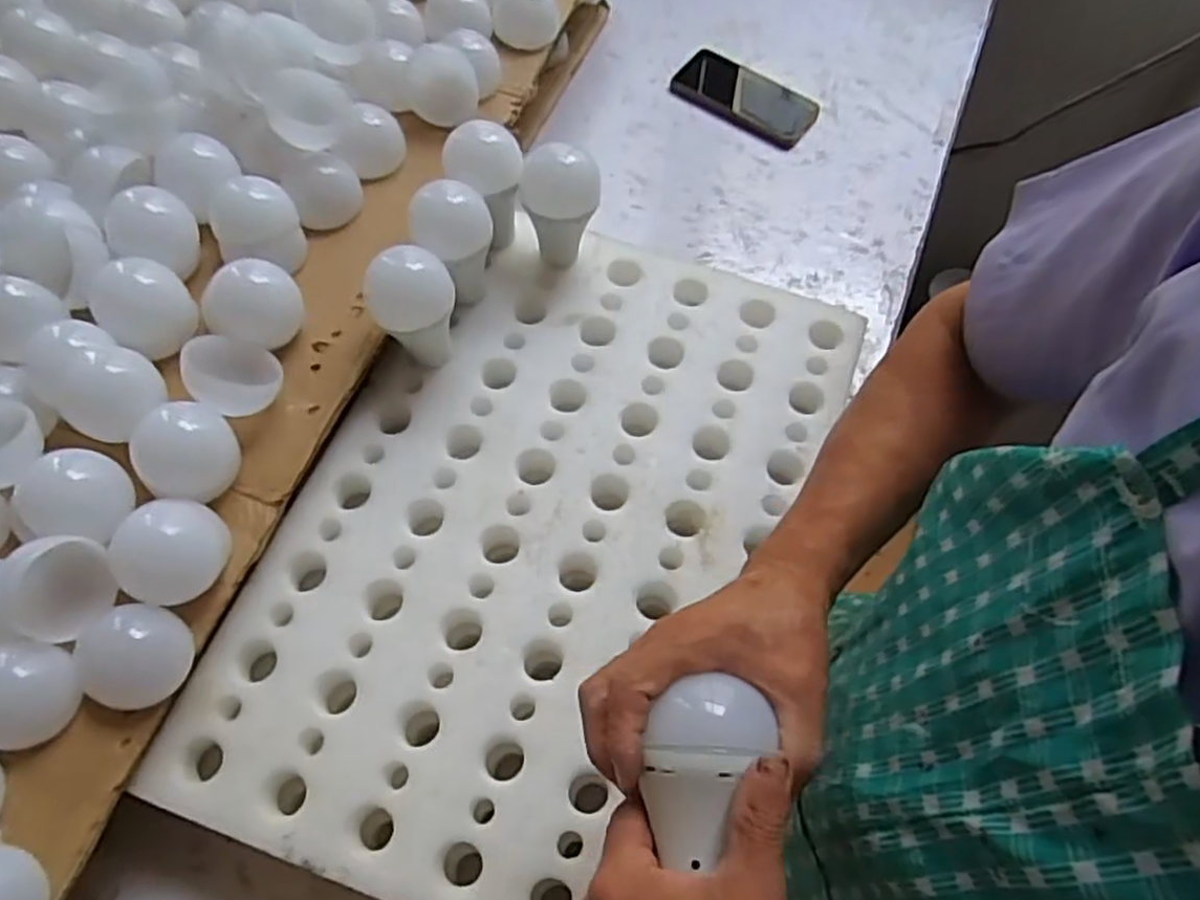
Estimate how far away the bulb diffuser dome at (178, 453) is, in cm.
54.3
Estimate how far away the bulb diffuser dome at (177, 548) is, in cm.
50.4
